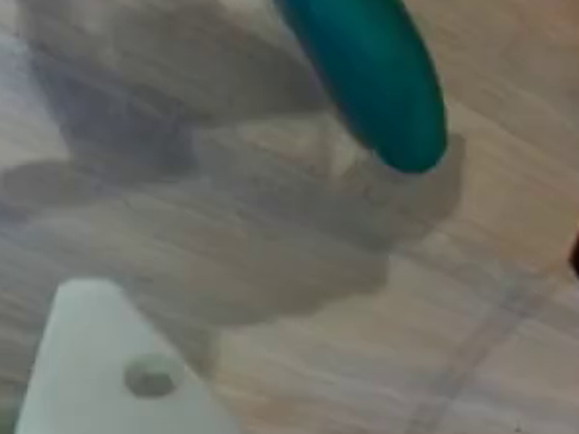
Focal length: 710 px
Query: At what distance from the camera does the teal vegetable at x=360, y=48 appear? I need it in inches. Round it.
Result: 9
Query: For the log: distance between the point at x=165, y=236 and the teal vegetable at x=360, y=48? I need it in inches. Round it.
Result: 4
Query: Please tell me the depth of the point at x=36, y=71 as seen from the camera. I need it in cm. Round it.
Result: 21
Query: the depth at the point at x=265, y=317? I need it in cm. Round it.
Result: 28
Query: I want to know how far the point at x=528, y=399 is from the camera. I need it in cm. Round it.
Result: 37
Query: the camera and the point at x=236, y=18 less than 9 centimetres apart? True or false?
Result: False.
